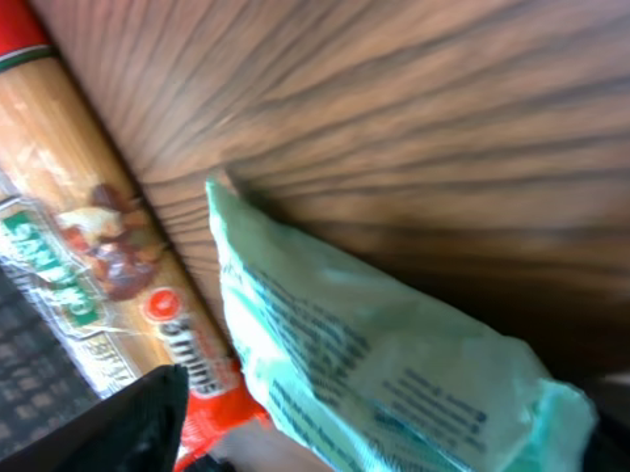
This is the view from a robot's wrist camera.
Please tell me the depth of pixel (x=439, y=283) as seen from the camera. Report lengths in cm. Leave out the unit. 9.7
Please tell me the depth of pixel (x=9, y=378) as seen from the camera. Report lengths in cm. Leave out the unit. 52.8
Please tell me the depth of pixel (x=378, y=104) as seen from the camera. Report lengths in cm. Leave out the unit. 8.4
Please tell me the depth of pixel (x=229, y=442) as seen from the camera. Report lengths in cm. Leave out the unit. 43.5
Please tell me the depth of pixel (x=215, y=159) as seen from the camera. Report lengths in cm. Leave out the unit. 14.7
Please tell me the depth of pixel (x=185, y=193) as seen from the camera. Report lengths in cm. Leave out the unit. 18.2
